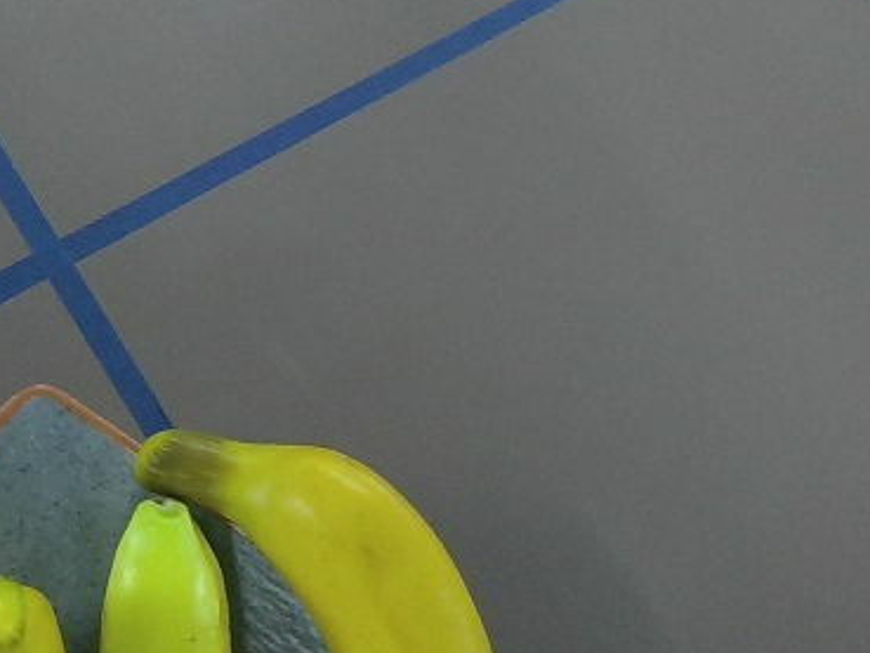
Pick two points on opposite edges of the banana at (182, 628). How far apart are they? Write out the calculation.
True size ≈ 3.1 cm
Endpoints: (102, 628), (227, 628)
Apparent size = 227 − 102 = 125 px
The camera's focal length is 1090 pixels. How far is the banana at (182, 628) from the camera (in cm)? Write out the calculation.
Depth = focal length × true size / apparent size = 1090 × 3.1 / 125 = 27.0 cm
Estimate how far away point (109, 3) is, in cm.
41.3
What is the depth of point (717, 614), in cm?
39.2
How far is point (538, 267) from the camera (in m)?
0.42
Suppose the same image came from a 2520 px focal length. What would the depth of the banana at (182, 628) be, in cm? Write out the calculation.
Depth = focal length × true size / apparent size = 2520 × 3.1 / 125 = 62.5 cm
